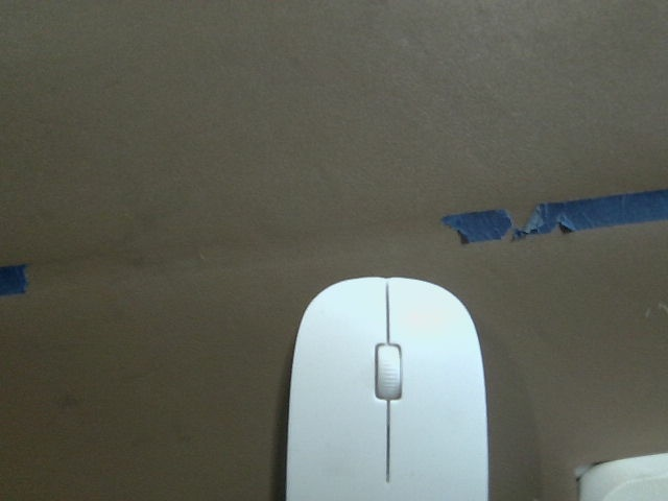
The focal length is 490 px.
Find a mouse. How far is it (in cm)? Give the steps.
Location: (388, 404)
Edge pixels: (290, 388), (484, 388)
Apparent size = 484 − 290 = 194 px
Actual size ≈ 5.6 cm
Depth = focal length × actual size ÷ apparent size = 490 × 5.6 ÷ 194 = 14.1 cm
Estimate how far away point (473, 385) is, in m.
0.139
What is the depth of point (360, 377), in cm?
14.0
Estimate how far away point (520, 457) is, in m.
0.157
